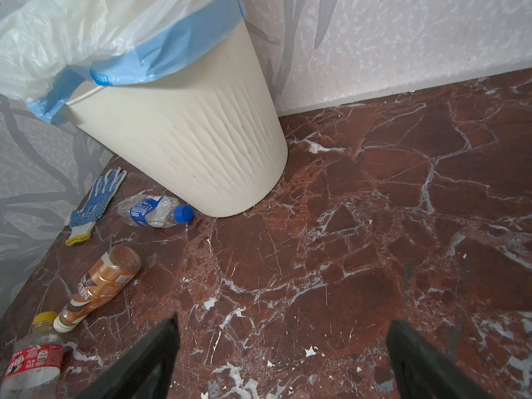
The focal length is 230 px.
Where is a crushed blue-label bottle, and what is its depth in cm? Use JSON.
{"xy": [155, 212], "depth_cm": 42.5}
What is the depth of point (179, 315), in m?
0.336
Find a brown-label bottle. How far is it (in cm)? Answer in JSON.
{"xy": [104, 283], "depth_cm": 34.8}
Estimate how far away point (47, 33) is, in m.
0.153
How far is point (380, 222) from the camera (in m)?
0.295
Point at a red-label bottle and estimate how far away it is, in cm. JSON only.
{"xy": [35, 359], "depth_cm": 33.2}
